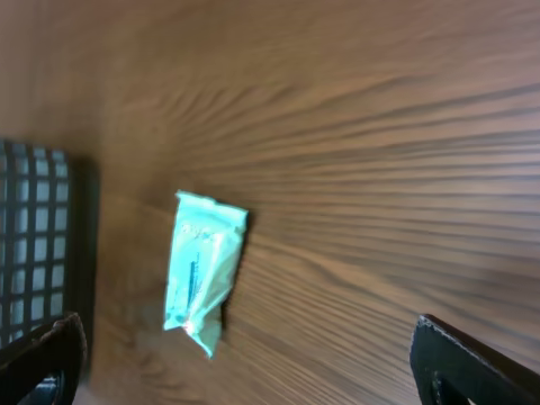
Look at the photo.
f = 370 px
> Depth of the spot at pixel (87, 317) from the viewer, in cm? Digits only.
48.3
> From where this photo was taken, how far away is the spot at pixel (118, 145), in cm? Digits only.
45.0
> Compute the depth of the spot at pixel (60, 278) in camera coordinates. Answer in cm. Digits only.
44.3
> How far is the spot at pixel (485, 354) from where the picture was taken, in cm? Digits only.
7.3
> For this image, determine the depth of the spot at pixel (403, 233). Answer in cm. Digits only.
22.2
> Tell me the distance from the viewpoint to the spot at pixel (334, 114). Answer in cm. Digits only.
25.3
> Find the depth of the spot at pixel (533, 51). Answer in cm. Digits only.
18.4
